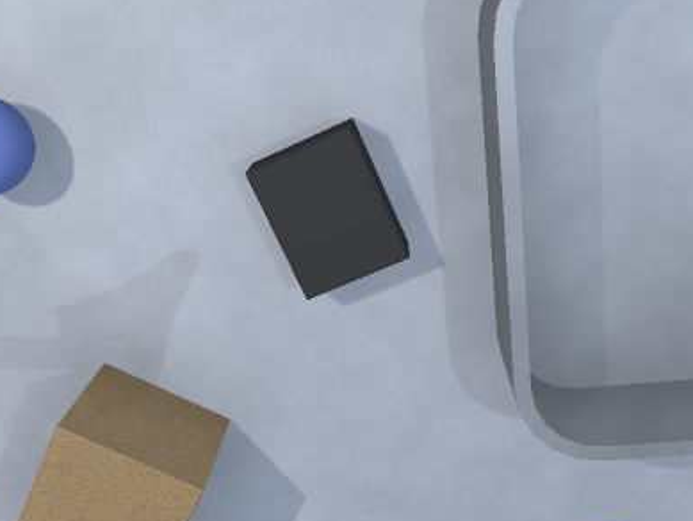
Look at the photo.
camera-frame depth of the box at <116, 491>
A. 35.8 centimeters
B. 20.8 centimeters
A.

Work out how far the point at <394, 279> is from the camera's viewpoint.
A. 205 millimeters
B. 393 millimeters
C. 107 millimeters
B.

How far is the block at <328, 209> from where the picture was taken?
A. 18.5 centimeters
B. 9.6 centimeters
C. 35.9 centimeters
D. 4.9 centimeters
C.

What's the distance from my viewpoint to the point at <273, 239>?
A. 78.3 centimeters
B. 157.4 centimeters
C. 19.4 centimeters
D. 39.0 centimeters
D.

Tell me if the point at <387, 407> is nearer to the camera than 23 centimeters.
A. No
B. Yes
A.

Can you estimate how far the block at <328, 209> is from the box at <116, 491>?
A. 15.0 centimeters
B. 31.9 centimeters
A.

